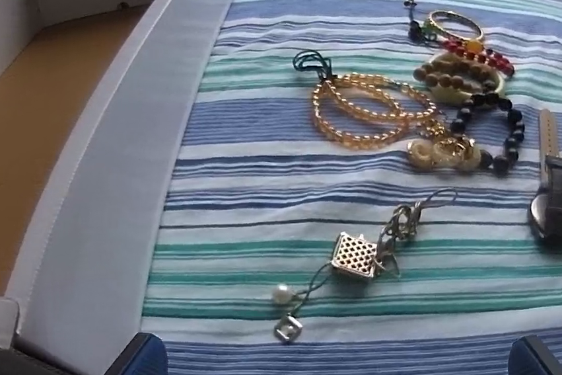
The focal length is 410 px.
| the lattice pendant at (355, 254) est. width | 2.4 cm |
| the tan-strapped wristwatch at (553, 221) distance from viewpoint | 24.3 cm |
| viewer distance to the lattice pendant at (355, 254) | 23.3 cm |
